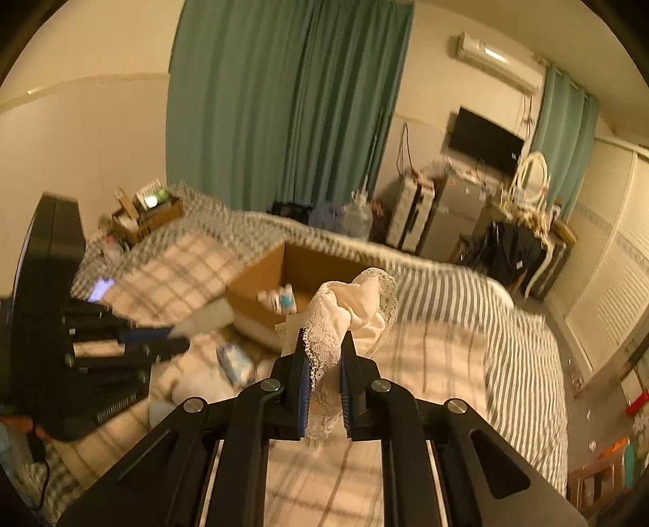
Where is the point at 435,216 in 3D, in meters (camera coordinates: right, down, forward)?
(0.909, -0.457, 1.881)

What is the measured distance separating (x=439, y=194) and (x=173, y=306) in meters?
2.00

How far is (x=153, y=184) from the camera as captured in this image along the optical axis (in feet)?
1.99

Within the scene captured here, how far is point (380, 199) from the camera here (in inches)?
92.25

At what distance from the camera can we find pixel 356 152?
2203mm

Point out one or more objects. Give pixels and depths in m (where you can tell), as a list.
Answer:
- lit phone (100, 290)
- TV (485, 140): 1.693 m
- white lace cloth (349, 308)
- blue-white packet (235, 363): 0.343 m

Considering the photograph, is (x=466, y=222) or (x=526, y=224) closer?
(x=526, y=224)

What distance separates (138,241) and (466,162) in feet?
8.04

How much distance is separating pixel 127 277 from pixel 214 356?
0.24 meters

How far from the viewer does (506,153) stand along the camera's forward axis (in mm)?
1685

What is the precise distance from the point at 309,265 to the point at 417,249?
1799 mm

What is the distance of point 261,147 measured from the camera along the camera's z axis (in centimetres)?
175.8

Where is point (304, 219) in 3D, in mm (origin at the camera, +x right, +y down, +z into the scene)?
(-182, -476, 2254)

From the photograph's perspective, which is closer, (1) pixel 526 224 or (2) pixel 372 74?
(1) pixel 526 224

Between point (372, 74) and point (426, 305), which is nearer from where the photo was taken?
point (426, 305)

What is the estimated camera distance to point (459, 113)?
163.5cm

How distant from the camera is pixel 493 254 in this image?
1.26 m

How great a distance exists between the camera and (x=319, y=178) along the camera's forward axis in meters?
2.39
